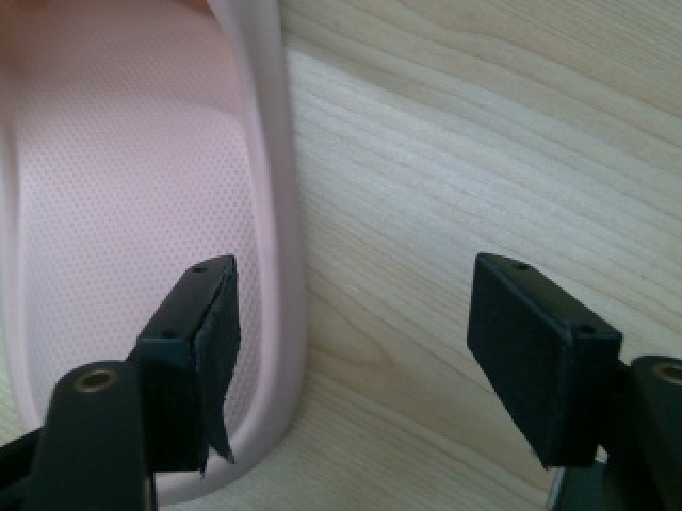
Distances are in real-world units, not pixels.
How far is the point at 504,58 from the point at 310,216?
0.096 meters

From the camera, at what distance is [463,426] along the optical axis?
0.490ft

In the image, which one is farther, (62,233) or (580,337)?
(62,233)

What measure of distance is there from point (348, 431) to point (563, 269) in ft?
0.297

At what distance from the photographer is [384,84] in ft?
0.573

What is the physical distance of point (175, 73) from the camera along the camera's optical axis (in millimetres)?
149

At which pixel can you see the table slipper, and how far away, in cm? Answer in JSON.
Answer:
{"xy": [133, 201], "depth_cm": 13.4}

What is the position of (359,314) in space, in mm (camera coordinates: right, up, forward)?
(6, -20, 156)

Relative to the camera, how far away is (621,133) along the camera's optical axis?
173 millimetres

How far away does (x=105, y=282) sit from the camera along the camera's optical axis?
128 millimetres

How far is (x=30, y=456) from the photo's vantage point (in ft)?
0.208

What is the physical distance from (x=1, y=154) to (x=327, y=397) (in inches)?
4.82

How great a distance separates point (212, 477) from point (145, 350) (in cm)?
7.7

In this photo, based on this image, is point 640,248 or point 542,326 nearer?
point 542,326

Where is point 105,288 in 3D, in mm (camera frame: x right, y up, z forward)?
(-67, -9, 128)

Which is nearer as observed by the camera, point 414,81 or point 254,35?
point 254,35

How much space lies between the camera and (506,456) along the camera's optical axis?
14.8 centimetres

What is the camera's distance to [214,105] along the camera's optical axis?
0.473 ft
